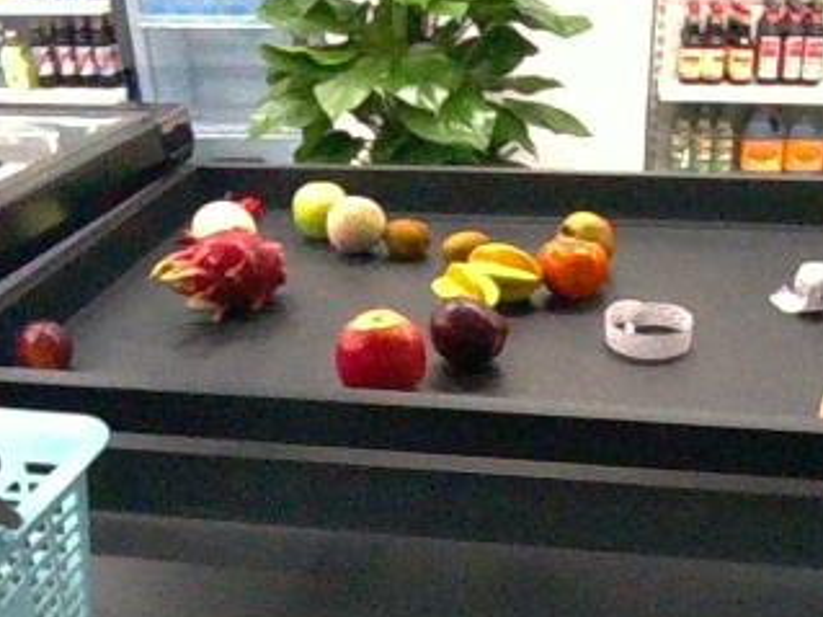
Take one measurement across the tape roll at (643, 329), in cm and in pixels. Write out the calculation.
True span ≈ 9.7 cm
Edge pixels: (607, 330), (692, 330)
Span in the image = 692 - 607 = 85 px
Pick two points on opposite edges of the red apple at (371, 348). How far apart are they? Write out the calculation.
True span ≈ 9.3 cm
Edge pixels: (336, 348), (424, 348)
Span in the image = 424 - 336 = 88 px
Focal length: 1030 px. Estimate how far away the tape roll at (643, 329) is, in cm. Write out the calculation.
Depth = focal length · true span / span in the image = 1030 · 9.7 / 85 = 117.5 cm
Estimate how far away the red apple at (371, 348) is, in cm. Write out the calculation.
Depth = focal length · true span / span in the image = 1030 · 9.3 / 88 = 108.9 cm
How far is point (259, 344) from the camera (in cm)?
121.2
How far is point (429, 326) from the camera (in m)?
1.159
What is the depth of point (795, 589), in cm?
79.7
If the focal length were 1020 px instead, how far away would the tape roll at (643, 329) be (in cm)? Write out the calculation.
Depth = focal length · true span / span in the image = 1020 · 9.7 / 85 = 116.4 cm
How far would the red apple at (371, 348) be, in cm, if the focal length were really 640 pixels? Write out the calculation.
Depth = focal length · true span / span in the image = 640 · 9.3 / 88 = 67.6 cm
